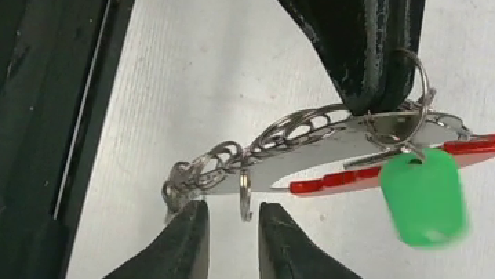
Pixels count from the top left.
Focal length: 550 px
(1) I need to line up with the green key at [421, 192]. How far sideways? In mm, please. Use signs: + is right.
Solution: +52
